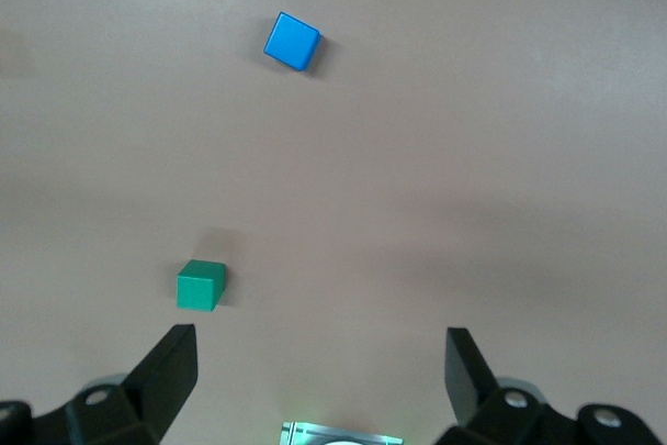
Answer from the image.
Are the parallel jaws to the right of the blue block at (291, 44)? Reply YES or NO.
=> YES
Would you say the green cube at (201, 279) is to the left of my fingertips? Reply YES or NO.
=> YES
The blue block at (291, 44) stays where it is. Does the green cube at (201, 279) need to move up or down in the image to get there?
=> Up
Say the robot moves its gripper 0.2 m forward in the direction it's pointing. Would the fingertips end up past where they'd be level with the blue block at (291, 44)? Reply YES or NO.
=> NO
